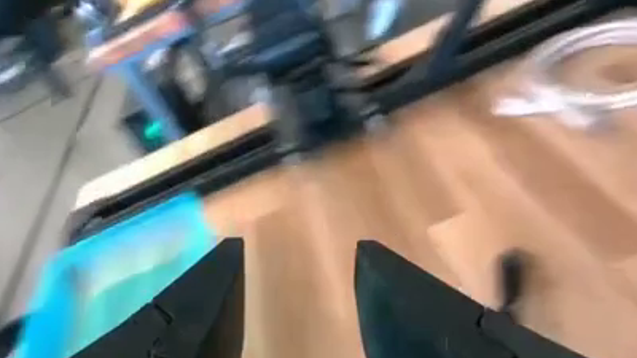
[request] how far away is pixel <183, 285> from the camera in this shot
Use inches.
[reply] It's 3.2 inches away.
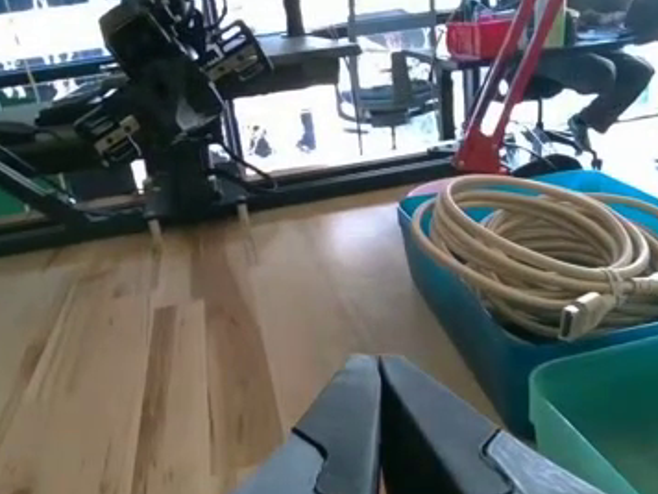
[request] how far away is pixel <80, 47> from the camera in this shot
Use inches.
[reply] It's 133.8 inches away.
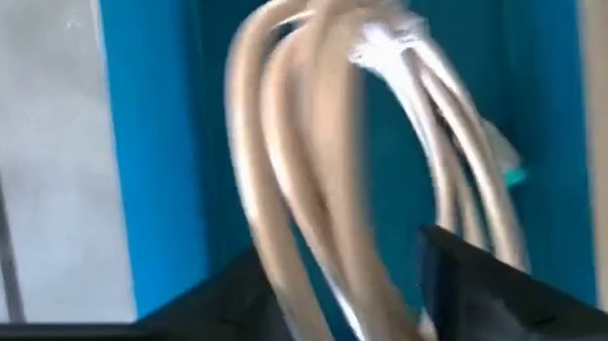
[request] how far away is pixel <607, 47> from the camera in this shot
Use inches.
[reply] It's 6.8 inches away.
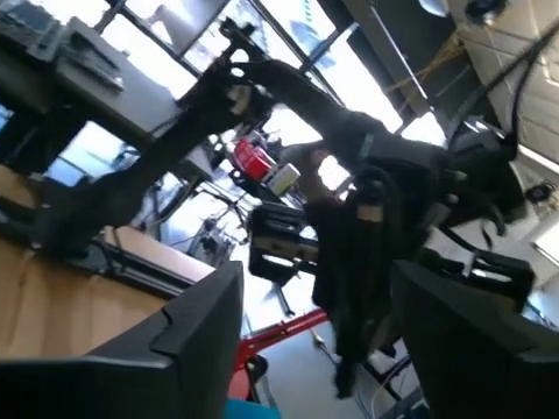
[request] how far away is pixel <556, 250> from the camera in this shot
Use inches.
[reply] It's 190.0 inches away.
